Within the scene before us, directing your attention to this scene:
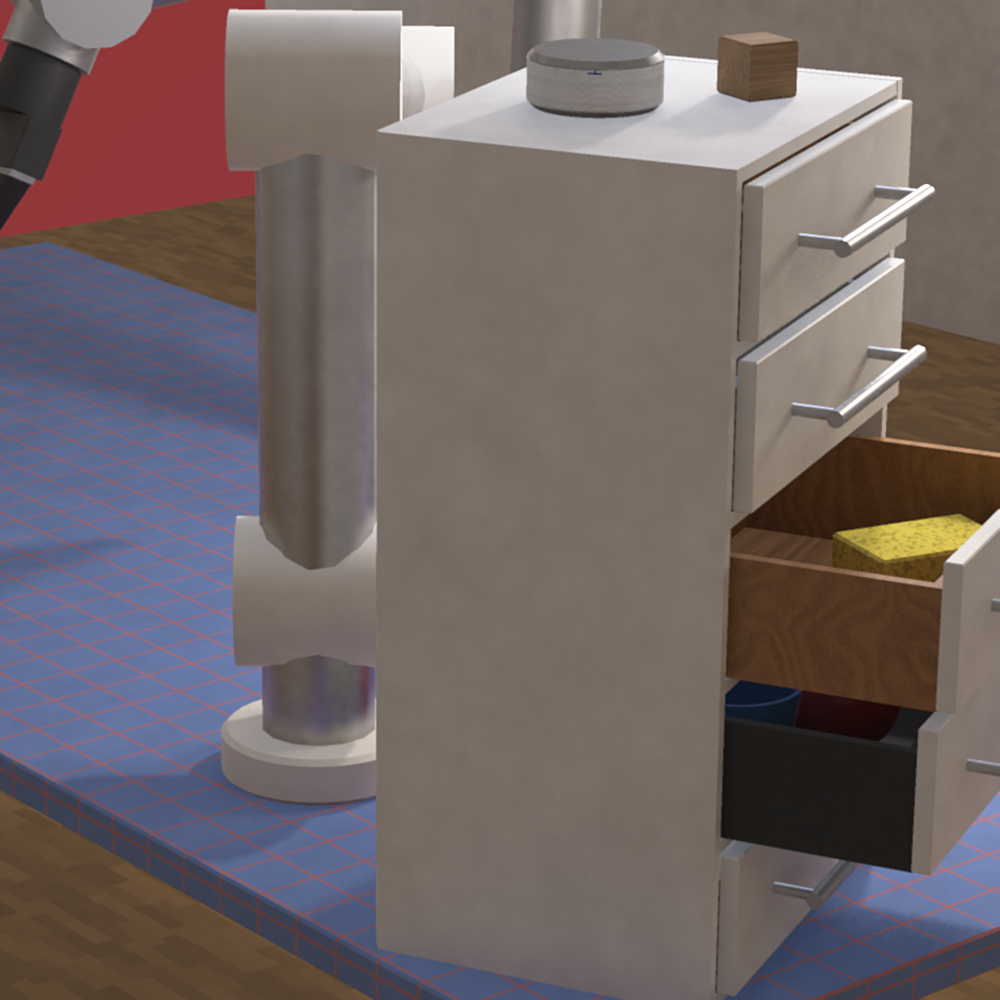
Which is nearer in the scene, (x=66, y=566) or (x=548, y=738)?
(x=548, y=738)

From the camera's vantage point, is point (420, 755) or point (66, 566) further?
point (66, 566)

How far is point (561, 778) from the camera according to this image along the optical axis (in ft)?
7.112

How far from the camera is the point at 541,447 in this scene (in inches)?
83.04

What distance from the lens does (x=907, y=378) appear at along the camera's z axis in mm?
6625

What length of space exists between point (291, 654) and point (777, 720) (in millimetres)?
449

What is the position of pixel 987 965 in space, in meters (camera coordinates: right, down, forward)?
(0.319, 0.304, 2.302)

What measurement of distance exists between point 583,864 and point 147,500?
41.45 inches

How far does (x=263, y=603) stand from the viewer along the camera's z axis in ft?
8.038

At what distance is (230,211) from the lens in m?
7.857

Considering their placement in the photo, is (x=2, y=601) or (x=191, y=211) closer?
(x=2, y=601)

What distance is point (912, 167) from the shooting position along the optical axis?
22.727ft

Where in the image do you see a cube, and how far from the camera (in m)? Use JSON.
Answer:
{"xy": [757, 66], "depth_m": 2.188}

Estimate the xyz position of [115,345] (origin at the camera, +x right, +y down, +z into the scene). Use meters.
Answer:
(-0.396, -0.159, 3.630)

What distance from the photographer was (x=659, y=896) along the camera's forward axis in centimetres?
216.2

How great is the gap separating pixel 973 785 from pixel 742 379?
305 mm

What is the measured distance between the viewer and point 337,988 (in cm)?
411.6

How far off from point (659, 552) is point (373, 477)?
41.1 centimetres
